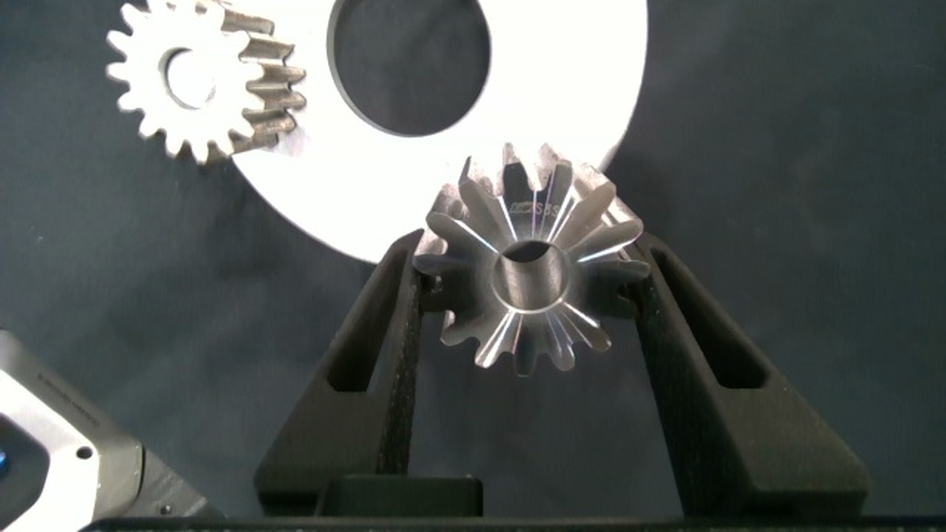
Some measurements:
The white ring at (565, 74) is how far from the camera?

It's 14.1cm away.

